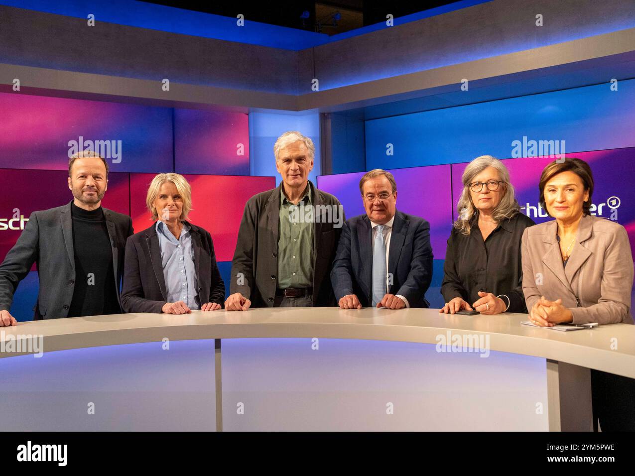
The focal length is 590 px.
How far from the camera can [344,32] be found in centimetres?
636

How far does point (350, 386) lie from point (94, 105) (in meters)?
4.73

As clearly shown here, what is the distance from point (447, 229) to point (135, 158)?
10.6ft

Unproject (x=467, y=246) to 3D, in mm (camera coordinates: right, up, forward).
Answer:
(677, -39, 2670)

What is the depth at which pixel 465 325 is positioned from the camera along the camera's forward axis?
6.73 feet

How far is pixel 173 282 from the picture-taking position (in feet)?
9.34

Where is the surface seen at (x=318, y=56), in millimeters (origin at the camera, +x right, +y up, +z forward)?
(16, 2004, 6508)

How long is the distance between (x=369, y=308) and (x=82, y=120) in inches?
167

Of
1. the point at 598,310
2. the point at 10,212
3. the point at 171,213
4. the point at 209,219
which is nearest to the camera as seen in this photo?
the point at 598,310

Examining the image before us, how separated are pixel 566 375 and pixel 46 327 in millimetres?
1864

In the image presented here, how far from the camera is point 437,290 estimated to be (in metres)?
5.46

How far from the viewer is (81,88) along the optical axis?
16.8 feet

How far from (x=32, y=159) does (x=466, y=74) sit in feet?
13.3

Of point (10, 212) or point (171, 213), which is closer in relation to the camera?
point (171, 213)

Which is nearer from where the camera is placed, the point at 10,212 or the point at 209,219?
the point at 10,212

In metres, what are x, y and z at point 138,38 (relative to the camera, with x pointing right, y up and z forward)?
(-1.71, 1.92, 5.66)

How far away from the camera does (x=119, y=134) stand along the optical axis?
19.4ft

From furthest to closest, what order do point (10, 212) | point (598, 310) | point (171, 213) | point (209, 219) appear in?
1. point (209, 219)
2. point (10, 212)
3. point (171, 213)
4. point (598, 310)

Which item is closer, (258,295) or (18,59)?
(258,295)

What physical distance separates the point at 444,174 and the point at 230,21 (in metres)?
2.79

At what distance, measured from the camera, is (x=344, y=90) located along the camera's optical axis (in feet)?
19.6

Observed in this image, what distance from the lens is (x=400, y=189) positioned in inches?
208
